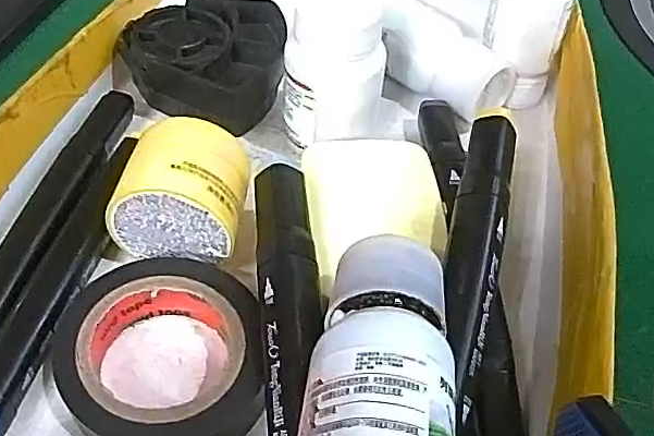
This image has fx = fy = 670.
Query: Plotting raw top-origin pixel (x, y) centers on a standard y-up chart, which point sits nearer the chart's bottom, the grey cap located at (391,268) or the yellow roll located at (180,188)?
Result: the yellow roll
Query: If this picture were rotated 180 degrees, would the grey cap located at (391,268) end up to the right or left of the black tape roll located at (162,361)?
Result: left
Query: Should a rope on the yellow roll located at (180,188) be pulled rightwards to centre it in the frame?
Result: yes
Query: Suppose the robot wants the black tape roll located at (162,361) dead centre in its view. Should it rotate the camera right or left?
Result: left
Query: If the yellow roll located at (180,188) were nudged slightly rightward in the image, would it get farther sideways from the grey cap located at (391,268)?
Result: no
